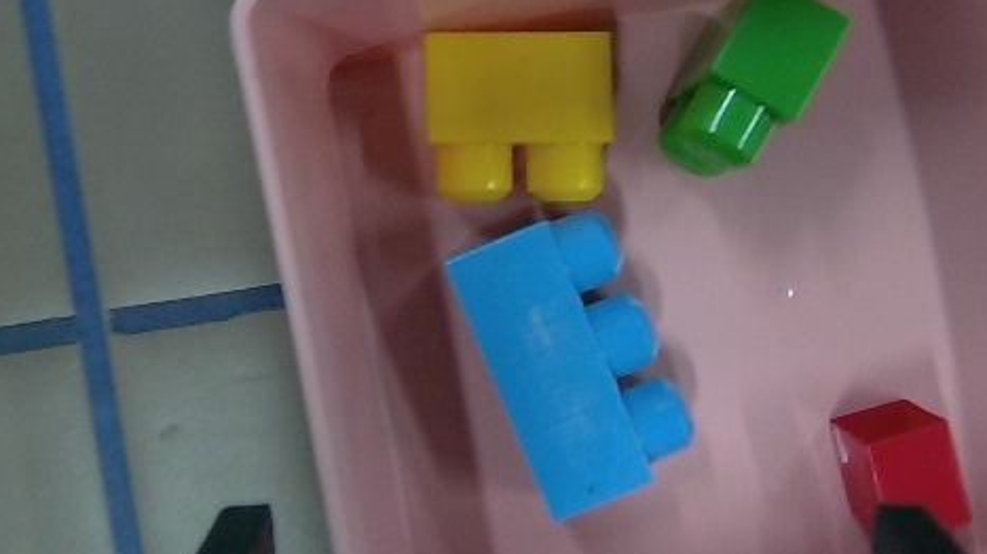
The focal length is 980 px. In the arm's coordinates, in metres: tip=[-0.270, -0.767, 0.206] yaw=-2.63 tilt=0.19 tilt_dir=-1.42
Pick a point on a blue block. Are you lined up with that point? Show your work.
Blue block: pixel (556, 352)
Where the gripper would land: (513, 373)
Gap right in the image ≈ 0.015 m
Gap up in the image ≈ 0.006 m
Image right, in the arm's axes = (cos(yaw), sin(yaw)) = (cos(-2.63), sin(-2.63)) = (-0.872, -0.490)
Image up, in the arm's axes = (-sin(yaw), cos(yaw)) = (0.490, -0.872)
Move = gap right × image right + gap up × image up = 0.015 × (-0.872, -0.490) + 0.006 × (0.490, -0.872) = (-0.010, -0.013) m
Target = tip + move = (-0.270, -0.767) + (-0.010, -0.013) = (-0.280, -0.780) m
Distance to move = √((-0.010)² + (-0.013)²) = 0.016 m
Lined up (within 0.02 m)? 0.016 < 0.02, so yes
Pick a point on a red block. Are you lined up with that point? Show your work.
Red block: pixel (895, 449)
Where the gripper would land: (513, 373)
Gap right in the image ≈ 0.130 m
Gap up in the image ≈ -0.030 m
Image right, in the arm's axes = (cos(yaw), sin(yaw)) = (cos(-2.63), sin(-2.63)) = (-0.872, -0.490)
Image up, in the arm's axes = (-sin(yaw), cos(yaw)) = (0.490, -0.872)
Move = gap right × image right + gap up × image up = 0.130 × (-0.872, -0.490) + (-0.030) × (0.490, -0.872) = (-0.128, -0.038) m
Target = tip + move = (-0.270, -0.767) + (-0.128, -0.038) = (-0.398, -0.805) m
Distance to move = √((-0.128)² + (-0.038)²) = 0.134 m
Lined up (within 0.02 m)? 0.134 ≥ 0.02, so no
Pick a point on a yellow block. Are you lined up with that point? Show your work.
Yellow block: pixel (533, 89)
Where the gripper would land: (513, 373)
Gap right in the image ≈ 0.009 m
Gap up in the image ≈ 0.094 m
Image right, in the arm's axes = (cos(yaw), sin(yaw)) = (cos(-2.63), sin(-2.63)) = (-0.872, -0.490)
Image up, in the arm's axes = (-sin(yaw), cos(yaw)) = (0.490, -0.872)
Move = gap right × image right + gap up × image up = 0.009 × (-0.872, -0.490) + 0.094 × (0.490, -0.872) = (0.038, -0.086) m
Target = tip + move = (-0.270, -0.767) + (0.038, -0.086) = (-0.232, -0.853) m
Distance to move = √(0.038² + (-0.086)²) = 0.094 m
Lined up (within 0.02 m)? 0.094 ≥ 0.02, so no
